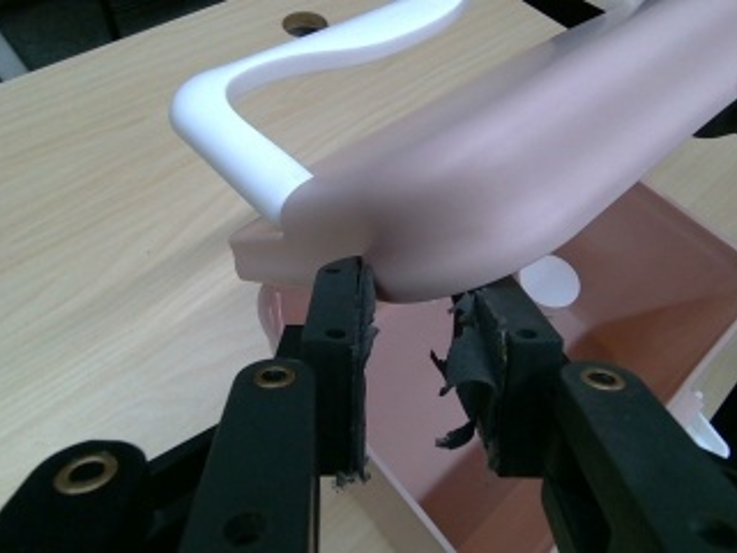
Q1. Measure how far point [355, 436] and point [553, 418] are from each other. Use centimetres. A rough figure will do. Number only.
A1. 3

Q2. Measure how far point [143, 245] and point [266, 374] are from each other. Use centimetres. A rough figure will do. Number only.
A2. 34

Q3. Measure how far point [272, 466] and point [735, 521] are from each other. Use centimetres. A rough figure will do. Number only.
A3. 5

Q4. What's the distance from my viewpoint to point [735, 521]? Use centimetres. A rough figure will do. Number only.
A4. 5

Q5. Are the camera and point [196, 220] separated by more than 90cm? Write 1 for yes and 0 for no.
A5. 0

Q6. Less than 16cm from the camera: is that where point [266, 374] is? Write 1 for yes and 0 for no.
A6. 1

